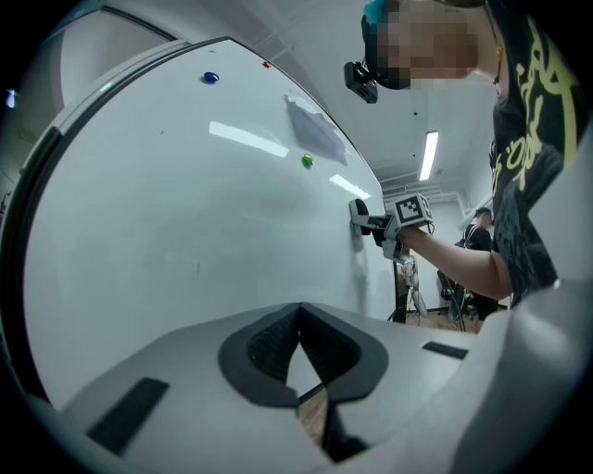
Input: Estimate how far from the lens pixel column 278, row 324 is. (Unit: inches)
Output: 3.0
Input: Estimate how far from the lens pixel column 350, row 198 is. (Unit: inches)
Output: 17.4
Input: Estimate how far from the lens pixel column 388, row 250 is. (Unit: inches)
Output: 13.2
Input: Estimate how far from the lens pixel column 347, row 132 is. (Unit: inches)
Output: 92.1
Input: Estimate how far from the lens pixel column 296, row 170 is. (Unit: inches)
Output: 10.2
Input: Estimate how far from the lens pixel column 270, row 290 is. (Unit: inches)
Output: 6.5
